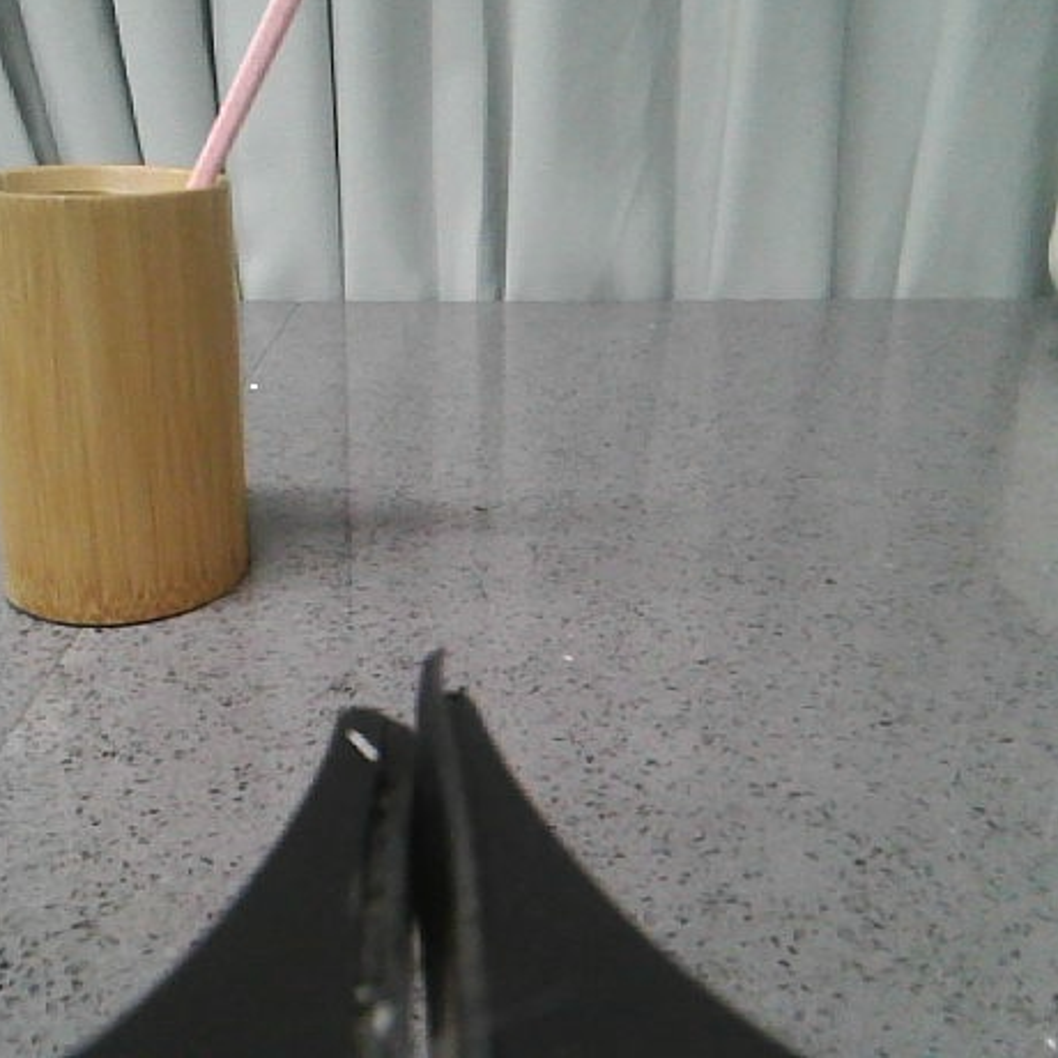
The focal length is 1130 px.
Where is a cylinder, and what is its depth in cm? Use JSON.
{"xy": [106, 392], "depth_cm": 32.3}
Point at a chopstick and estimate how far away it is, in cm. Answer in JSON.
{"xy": [256, 67], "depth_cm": 32.3}
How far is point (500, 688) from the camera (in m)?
0.315
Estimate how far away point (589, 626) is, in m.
0.346
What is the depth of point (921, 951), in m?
0.224
